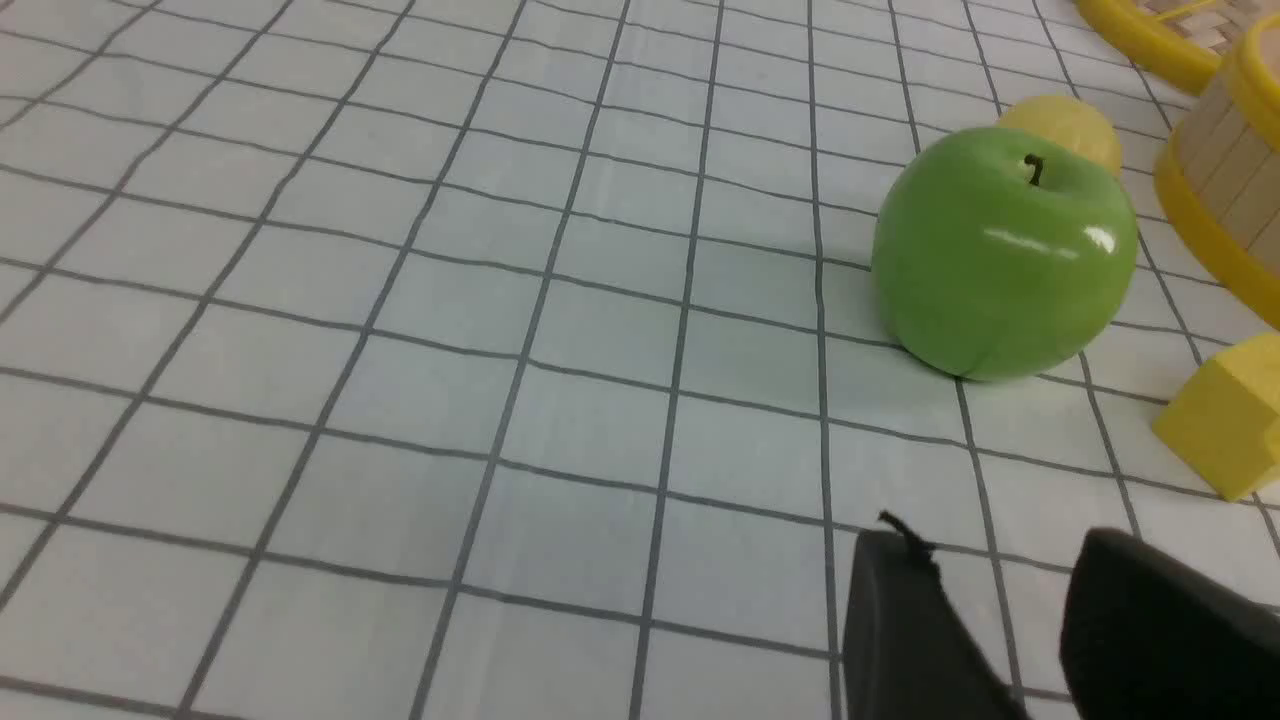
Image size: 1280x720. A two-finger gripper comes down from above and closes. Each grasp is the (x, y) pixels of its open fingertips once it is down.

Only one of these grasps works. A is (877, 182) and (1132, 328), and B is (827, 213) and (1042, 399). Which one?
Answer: A

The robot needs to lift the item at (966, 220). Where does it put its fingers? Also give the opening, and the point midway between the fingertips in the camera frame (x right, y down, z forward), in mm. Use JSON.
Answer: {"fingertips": [[866, 191], [1136, 322]], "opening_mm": 90, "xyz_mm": [110, -37, 284]}

